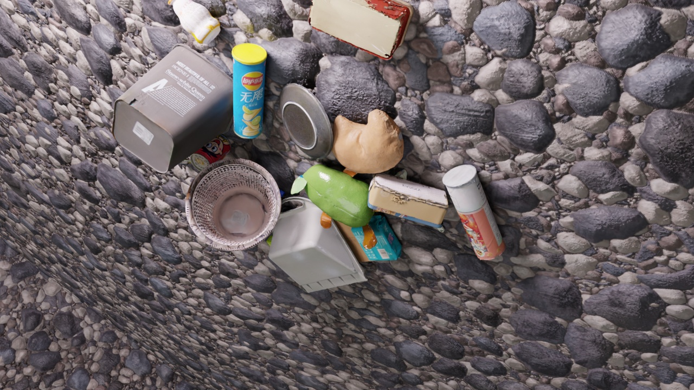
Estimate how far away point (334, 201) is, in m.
1.139
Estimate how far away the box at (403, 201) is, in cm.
107.5
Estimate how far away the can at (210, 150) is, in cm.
127.5
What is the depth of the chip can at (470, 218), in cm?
106.0
